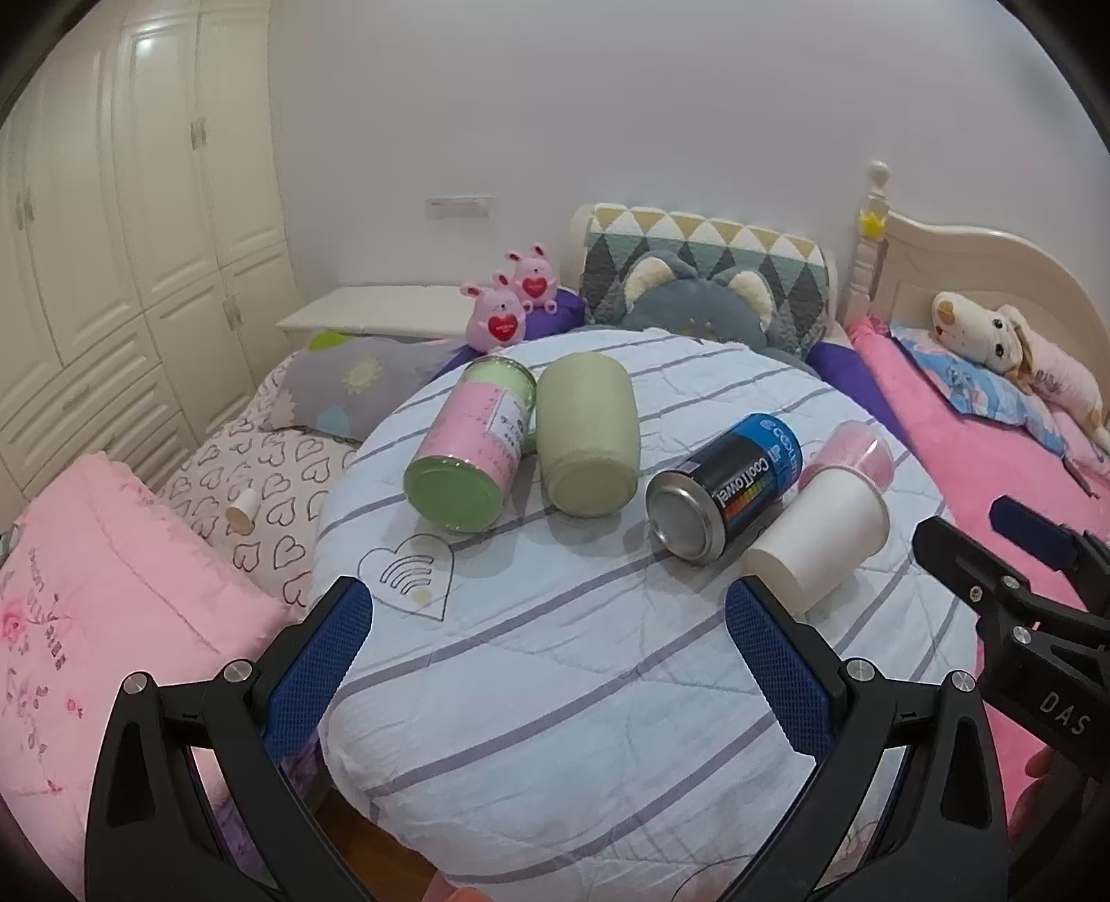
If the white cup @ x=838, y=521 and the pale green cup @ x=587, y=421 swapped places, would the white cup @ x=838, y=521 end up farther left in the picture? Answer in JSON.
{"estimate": "yes"}
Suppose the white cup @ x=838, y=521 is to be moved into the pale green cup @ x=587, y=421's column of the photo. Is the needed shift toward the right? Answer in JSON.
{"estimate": "no"}
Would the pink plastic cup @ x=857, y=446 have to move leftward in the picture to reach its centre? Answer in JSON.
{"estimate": "yes"}
